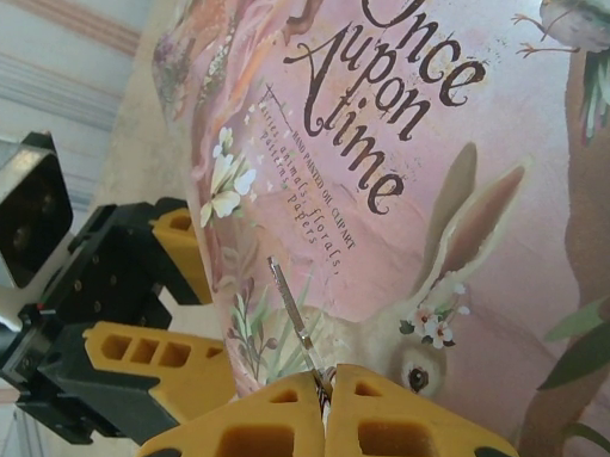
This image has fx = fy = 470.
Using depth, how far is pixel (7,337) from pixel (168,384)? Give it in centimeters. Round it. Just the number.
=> 10
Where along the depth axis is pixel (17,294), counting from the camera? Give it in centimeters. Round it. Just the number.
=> 20
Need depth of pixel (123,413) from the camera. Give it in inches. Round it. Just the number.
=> 7
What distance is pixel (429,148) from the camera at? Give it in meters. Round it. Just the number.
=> 0.10
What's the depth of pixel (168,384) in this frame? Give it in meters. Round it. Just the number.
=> 0.17
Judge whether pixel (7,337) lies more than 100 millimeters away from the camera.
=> Yep
